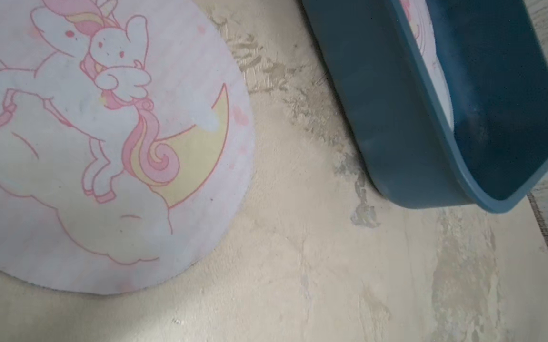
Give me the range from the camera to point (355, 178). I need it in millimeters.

It's 262 mm away.

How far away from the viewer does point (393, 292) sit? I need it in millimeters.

Its depth is about 257 mm.

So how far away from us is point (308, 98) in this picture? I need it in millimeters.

It's about 252 mm away.

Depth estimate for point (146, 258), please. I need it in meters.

Somewhere near 0.146 m.

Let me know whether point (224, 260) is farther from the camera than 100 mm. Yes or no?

Yes.

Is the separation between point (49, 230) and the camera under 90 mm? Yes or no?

No.

